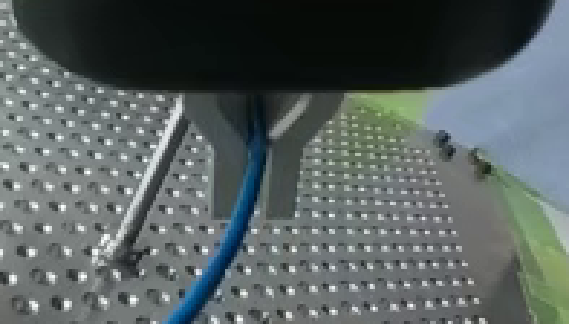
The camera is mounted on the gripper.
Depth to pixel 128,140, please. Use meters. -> 0.430
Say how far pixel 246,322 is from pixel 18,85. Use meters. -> 0.179
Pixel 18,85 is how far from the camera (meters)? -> 0.425
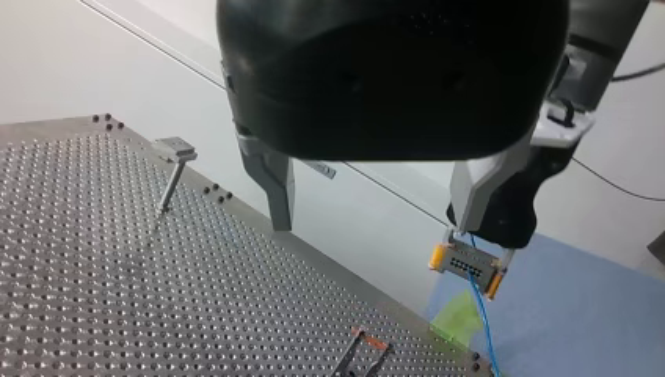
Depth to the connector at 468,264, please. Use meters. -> 0.426
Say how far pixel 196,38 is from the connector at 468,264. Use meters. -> 1.282
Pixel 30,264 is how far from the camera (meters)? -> 0.500
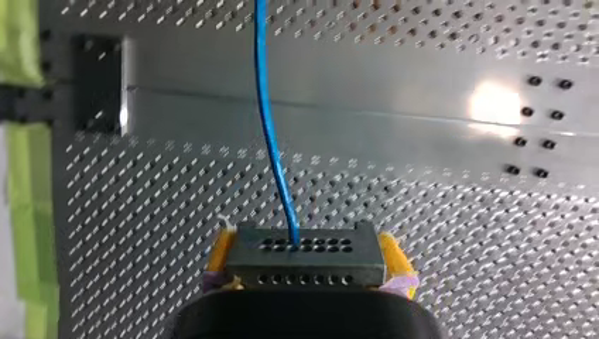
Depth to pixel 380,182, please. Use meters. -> 0.459
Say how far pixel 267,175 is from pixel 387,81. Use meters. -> 0.160
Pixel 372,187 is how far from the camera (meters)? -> 0.461
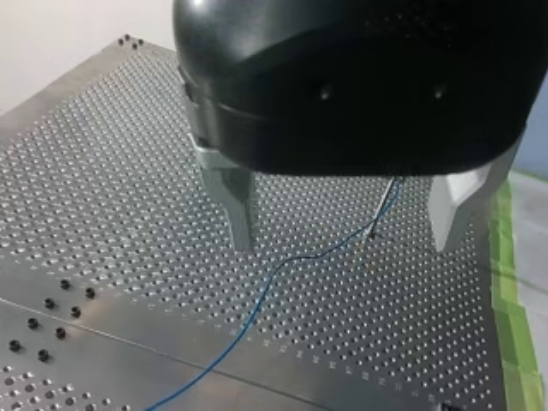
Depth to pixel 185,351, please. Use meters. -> 0.564
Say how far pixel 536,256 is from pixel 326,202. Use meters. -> 0.371
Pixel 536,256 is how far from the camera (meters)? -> 0.856
